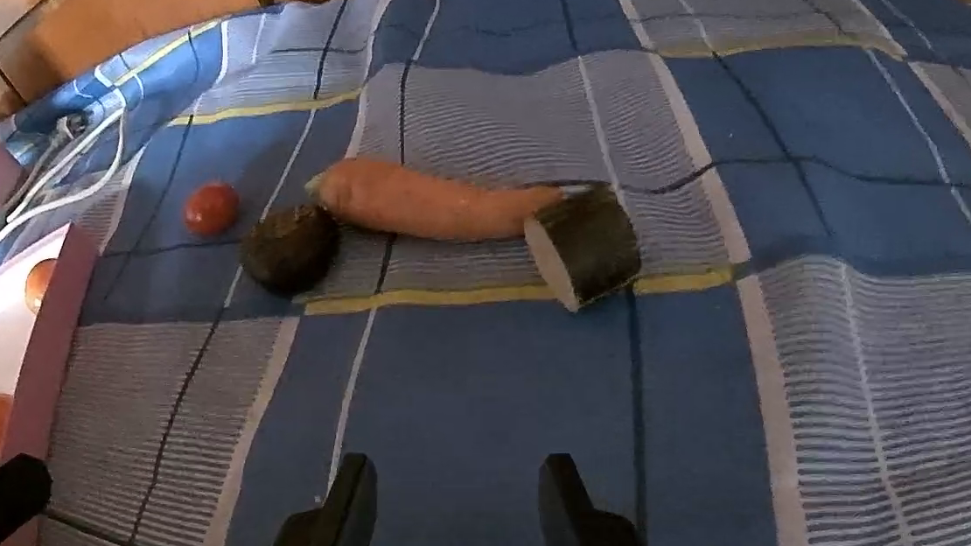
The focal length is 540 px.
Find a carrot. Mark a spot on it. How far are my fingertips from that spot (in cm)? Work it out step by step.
Where the fingertips would meet: at (461, 472), depth: about 12.9 cm
Carrot: at (368, 193), depth: about 20.7 cm
Ahead = object depth - fingertip depth = 20.7 - 12.9 = 7.8 cm
Right of the fingertips: about -3.6 cm
Down from the fingertips: about -8.8 cm
Straight-line distance = sqrt(ahead^2 + right^2 + down^2) = sqrt(7.8^2 + (-3.6)^2 + (-8.8)^2) = 12.3 cm
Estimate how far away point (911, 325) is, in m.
0.134
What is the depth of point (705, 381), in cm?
14.6
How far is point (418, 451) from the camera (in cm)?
16.0
